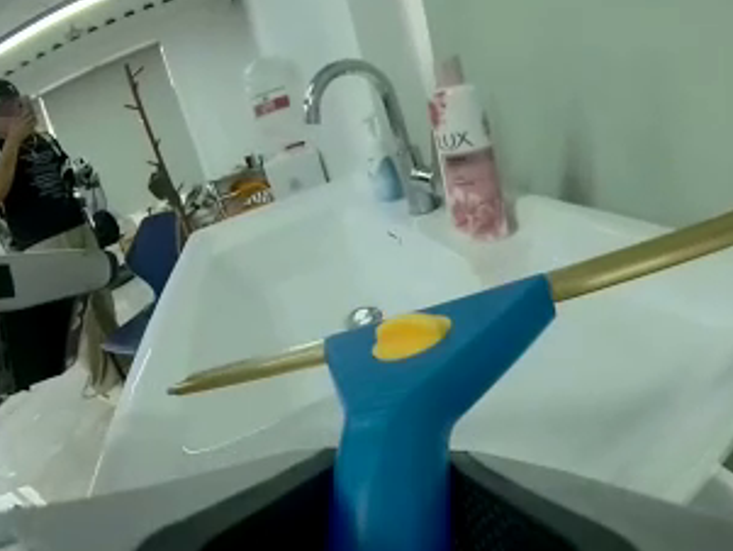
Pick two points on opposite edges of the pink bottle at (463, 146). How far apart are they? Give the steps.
Physical size ≈ 20.6 cm
Opposite edges: (443, 61), (485, 239)
Size in the image = √((485 − 443)² + (239 − 61)²) = 183 px
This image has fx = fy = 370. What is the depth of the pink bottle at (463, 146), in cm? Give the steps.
Distance from the camera = focal length × physical size ÷ size in the image = 370 × 20.6 ÷ 183 = 41.7 cm
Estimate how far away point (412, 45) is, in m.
0.741
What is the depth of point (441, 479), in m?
0.094
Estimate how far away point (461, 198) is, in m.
0.421
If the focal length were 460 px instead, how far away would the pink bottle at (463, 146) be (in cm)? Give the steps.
Distance from the camera = focal length × physical size ÷ size in the image = 460 × 20.6 ÷ 183 = 51.8 cm
